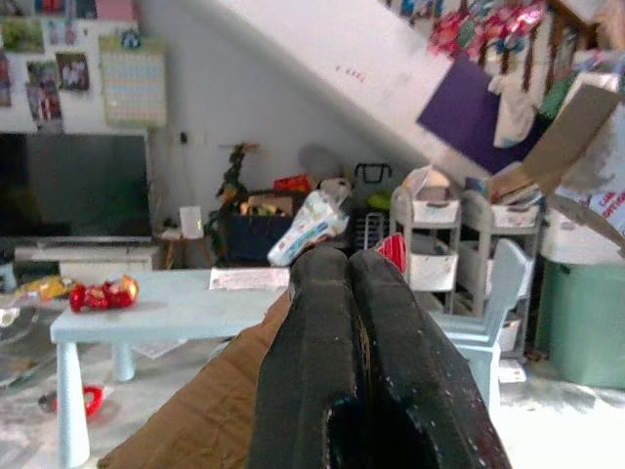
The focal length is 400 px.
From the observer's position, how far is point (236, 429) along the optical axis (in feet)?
0.30

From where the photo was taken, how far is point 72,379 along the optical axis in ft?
3.51

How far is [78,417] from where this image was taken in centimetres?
109.4

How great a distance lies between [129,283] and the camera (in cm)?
114.7

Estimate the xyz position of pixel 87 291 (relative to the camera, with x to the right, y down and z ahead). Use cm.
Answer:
(-64.2, 17.0, 111.5)

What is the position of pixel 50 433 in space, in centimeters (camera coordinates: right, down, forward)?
(-81.8, 62.5, 122.4)

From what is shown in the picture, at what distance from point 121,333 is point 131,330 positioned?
2.6 cm

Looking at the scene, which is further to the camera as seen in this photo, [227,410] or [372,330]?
[227,410]

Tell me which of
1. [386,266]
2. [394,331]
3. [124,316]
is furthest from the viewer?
[124,316]

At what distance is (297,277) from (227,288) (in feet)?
4.24

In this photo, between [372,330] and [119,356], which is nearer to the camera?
[372,330]

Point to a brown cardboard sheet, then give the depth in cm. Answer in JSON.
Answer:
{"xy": [210, 411], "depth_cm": 9.6}

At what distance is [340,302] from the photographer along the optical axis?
0.231 ft

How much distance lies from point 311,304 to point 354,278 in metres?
0.02

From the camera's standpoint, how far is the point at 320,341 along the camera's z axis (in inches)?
2.41

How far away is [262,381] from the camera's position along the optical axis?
6.4 centimetres

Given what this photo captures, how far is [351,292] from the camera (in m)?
0.08

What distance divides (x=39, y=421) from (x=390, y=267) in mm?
1601
